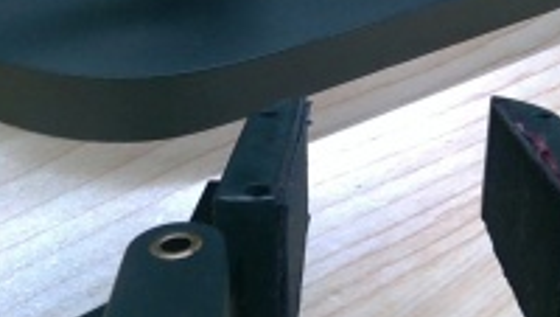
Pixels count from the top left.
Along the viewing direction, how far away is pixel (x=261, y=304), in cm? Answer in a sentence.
I'd estimate 7.9 centimetres.
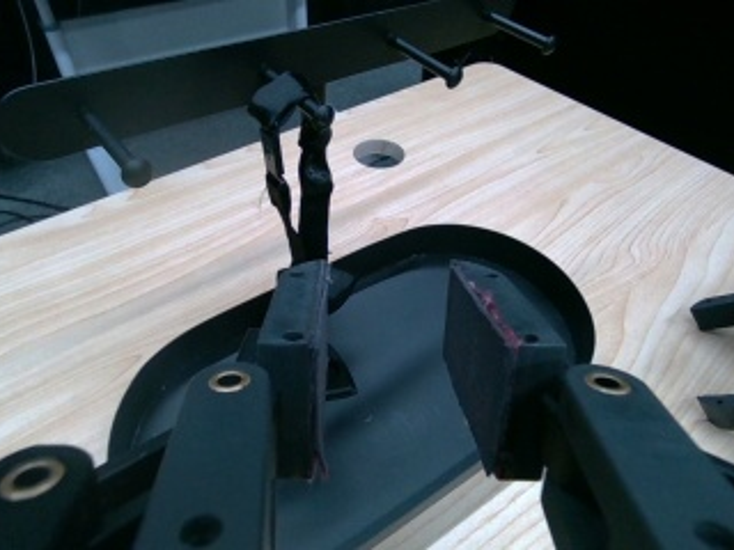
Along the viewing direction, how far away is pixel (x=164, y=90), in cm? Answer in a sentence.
I'd estimate 16.7 centimetres.
